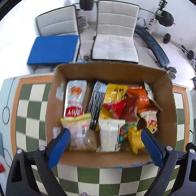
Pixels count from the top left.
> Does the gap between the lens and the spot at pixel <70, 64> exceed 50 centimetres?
no
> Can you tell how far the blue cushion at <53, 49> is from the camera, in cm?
64.1 centimetres
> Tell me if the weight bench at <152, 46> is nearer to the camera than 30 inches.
no
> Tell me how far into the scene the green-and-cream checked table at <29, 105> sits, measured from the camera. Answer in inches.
11.8 inches
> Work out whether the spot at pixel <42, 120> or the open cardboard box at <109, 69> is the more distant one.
the spot at pixel <42, 120>
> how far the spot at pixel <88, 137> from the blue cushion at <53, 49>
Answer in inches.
28.9 inches
